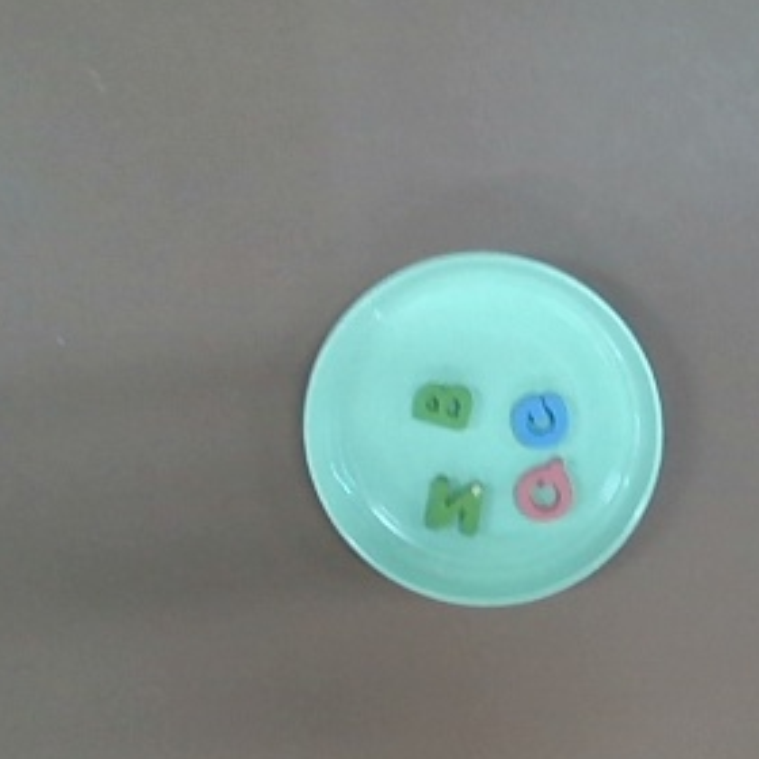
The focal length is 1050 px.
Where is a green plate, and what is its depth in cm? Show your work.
Pixel: (483, 397)
Opposite edges: (304, 429), (660, 429)
Apparent size = 660 - 304 = 356 px
True size ≈ 19.6 cm
Depth = focal length * true size / apparent size = 1050 * 19.6 / 356 = 57.8 cm
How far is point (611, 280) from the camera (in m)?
0.579
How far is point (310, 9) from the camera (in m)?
0.544
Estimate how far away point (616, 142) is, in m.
0.559
